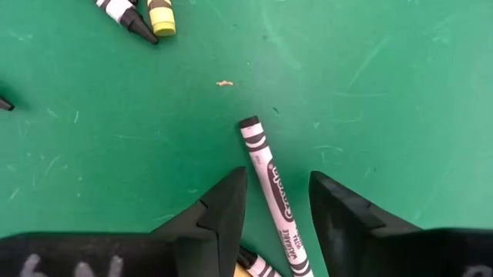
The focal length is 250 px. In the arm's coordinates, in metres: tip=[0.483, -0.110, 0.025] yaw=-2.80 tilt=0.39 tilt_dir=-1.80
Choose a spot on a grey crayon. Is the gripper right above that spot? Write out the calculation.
Grey crayon: pixel (271, 191)
Where the gripper would land: (272, 182)
Error right in the image ~ -0.004 m
Error up in the image ~ -0.002 m
Image right, in the arm's axes = (cos(yaw), sin(yaw)) = (cos(-2.80), sin(-2.80)) = (-0.942, -0.335)
Image up, in the arm's axes = (-sin(yaw), cos(yaw)) = (0.335, -0.942)
Move = error right * image right + error up * image up = -0.004 * (-0.942, -0.335) + (-0.002) * (0.335, -0.942) = (0.003, 0.003) m
New position = tip + move = (0.483, -0.110) + (0.003, 0.003) = (0.486, -0.107) m
Length of the move = sqrt(0.003**2 + 0.003**2) = 0.004 m
Lined up (within 0.02 m)? 0.004 < 0.02, so yes
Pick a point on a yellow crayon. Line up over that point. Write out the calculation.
Yellow crayon: pixel (161, 18)
Where the gripper would land: (272, 182)
Error right in the image ~ -0.044 m
Error up in the image ~ 0.061 m
Image right, in the arm's axes = (cos(yaw), sin(yaw)) = (cos(-2.80), sin(-2.80)) = (-0.942, -0.335)
Image up, in the arm's axes = (-sin(yaw), cos(yaw)) = (0.335, -0.942)
Move = error right * image right + error up * image up = -0.044 * (-0.942, -0.335) + 0.061 * (0.335, -0.942) = (0.062, -0.043) m
New position = tip + move = (0.483, -0.110) + (0.062, -0.043) = (0.545, -0.153) m
Length of the move = sqrt(0.062**2 + (-0.043)**2) = 0.075 m
Lined up already (within 0.02 m)? 0.075 >= 0.02, so no
